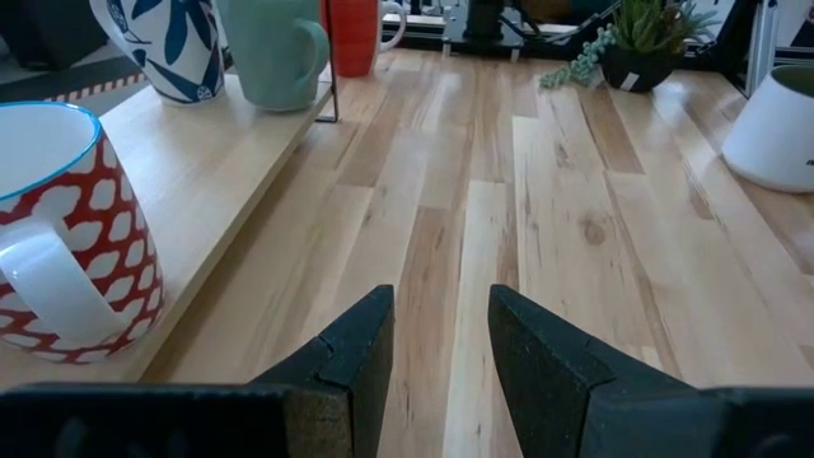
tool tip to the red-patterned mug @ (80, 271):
5in
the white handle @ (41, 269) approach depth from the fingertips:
1in
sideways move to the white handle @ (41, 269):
5in left
